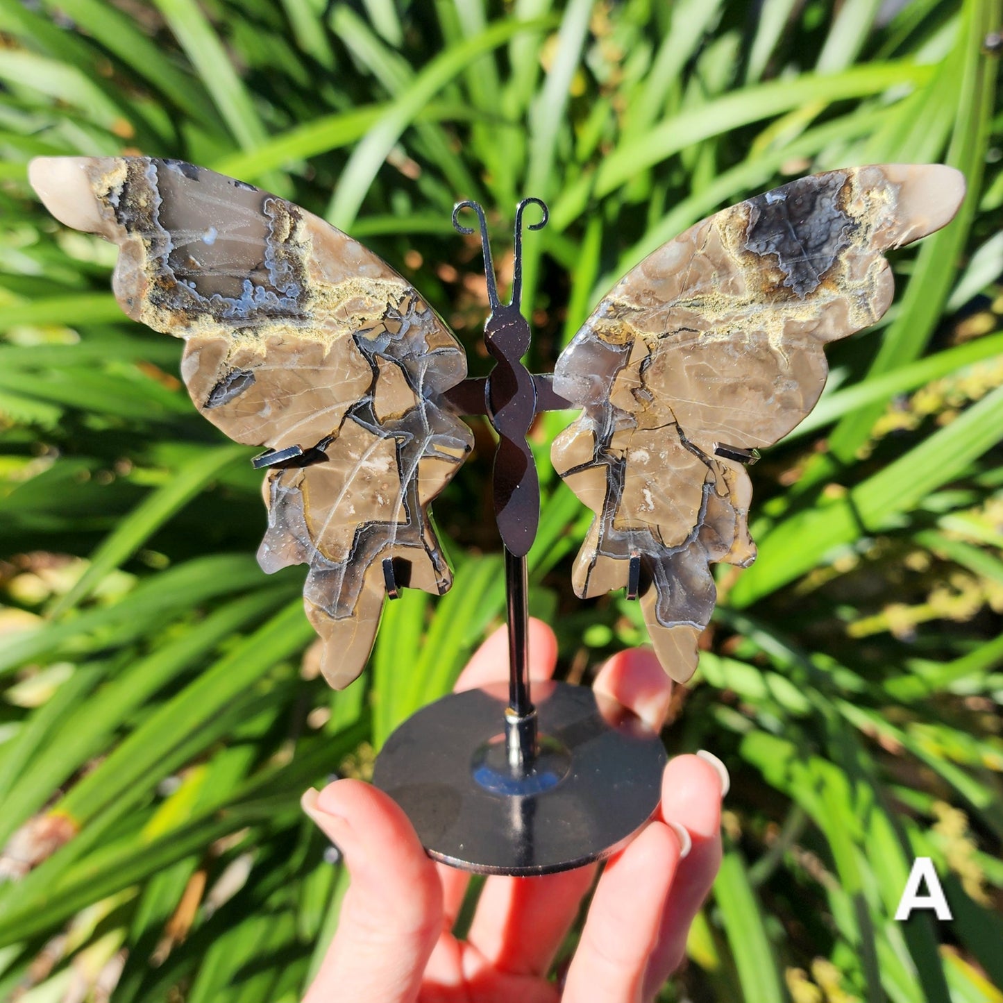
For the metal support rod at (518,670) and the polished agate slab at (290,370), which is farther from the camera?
the metal support rod
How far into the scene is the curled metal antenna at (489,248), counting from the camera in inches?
~7.5 inches
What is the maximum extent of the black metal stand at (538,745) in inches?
~6.2 inches
